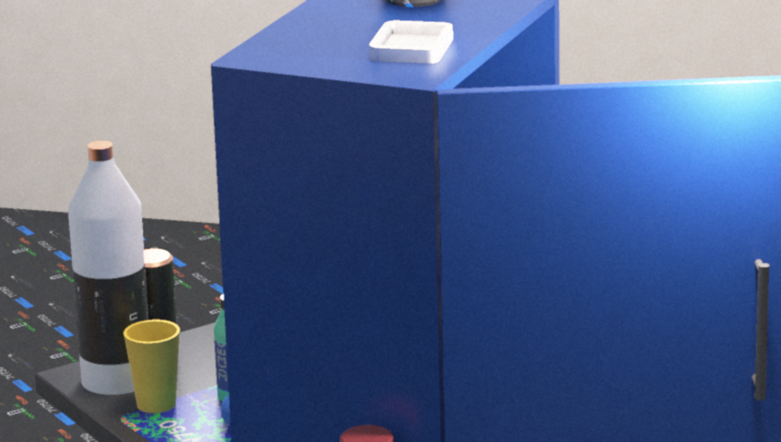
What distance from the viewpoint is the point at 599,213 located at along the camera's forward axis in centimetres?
268.5

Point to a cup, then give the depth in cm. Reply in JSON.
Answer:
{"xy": [154, 364], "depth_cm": 314.5}

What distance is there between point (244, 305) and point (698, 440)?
0.506 metres

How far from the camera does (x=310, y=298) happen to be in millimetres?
2783

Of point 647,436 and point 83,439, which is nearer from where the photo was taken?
point 647,436

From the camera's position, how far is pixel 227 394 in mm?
3193

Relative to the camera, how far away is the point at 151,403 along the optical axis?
3170 millimetres

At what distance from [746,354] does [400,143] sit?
43.1 cm

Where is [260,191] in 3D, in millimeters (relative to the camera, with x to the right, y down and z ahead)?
(-137, -31, 2760)

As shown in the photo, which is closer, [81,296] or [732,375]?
[732,375]

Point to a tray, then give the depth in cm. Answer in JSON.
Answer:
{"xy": [411, 41], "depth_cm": 277.8}

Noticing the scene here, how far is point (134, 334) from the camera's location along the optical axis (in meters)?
3.183

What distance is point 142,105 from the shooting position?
5.871 m

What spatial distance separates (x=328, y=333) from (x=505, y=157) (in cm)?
29.1

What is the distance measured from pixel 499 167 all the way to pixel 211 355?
780 mm

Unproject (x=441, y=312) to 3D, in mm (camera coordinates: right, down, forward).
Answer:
(53, 96, 2737)

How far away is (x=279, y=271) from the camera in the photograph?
278.7cm

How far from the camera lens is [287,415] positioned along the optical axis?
2.849 m

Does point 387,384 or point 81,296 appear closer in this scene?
point 387,384
